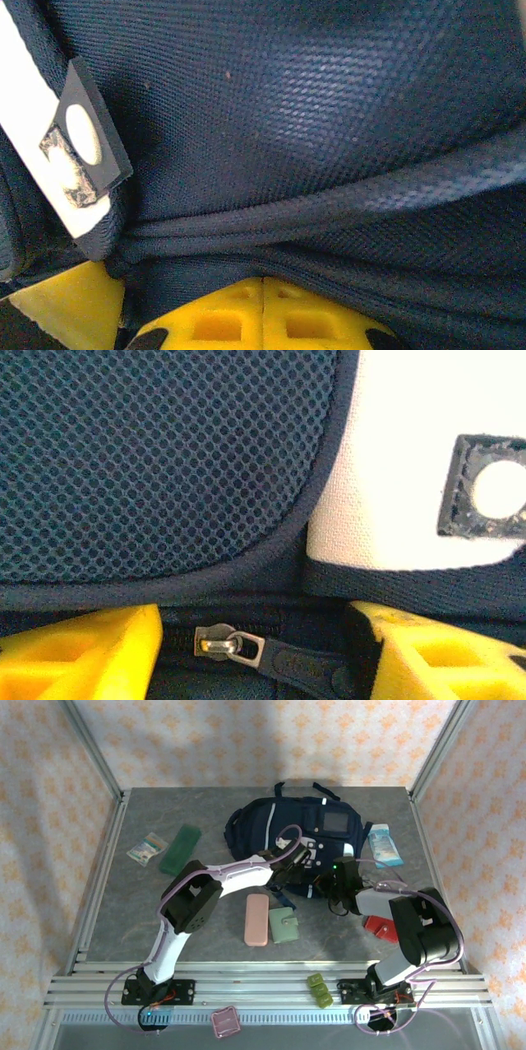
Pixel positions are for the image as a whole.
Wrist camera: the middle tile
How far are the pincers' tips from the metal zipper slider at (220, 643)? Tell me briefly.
The metal zipper slider at (220, 643) is located 10mm from the end effector's fingertips.
